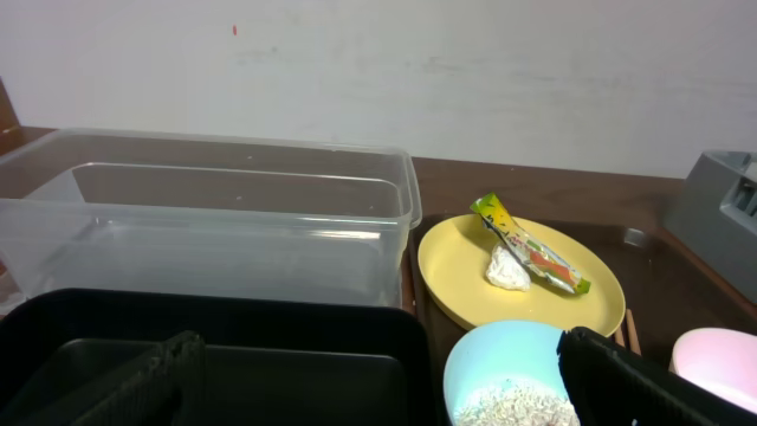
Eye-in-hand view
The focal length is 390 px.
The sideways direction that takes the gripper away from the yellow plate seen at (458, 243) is left.
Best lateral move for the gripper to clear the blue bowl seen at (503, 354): left.
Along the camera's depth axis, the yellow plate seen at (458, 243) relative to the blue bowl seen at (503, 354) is farther.
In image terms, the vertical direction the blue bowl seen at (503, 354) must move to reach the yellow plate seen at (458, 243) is up.
